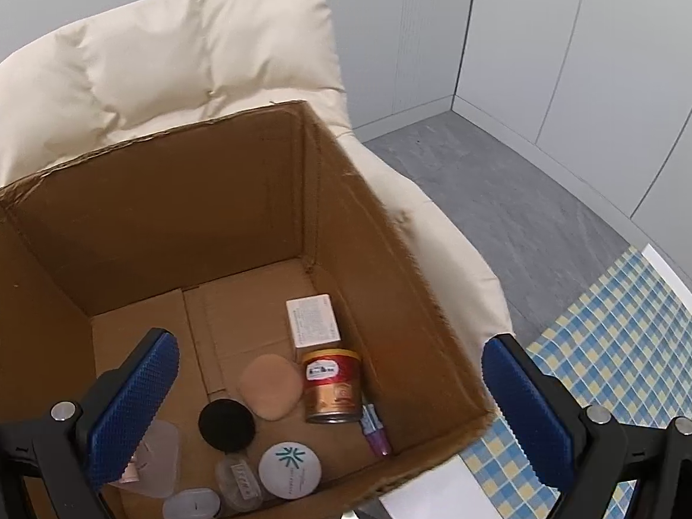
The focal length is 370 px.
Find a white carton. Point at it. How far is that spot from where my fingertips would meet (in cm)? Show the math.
Where the fingertips would meet: at (330, 329), depth ≈ 12.9 cm
White carton: at (313, 322), depth ≈ 34.1 cm
Ahead = object depth - fingertip depth = 34.1 - 12.9 = 21.2 cm
Right of the fingertips ≈ -1.4 cm
Down from the fingertips ≈ 5.3 cm
Distance = sqrt(ahead^2 + right^2 + down^2) = sqrt(21.2^2 + (-1.4)^2 + 5.3^2) = 21.9 cm
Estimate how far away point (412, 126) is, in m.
1.415
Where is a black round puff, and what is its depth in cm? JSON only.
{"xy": [227, 425], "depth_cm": 30.3}
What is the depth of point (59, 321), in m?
0.294
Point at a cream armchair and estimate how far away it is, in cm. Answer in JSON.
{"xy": [161, 57], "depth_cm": 40.0}
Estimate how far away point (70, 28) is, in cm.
33.7
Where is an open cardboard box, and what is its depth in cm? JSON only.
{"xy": [48, 235], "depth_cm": 27.0}
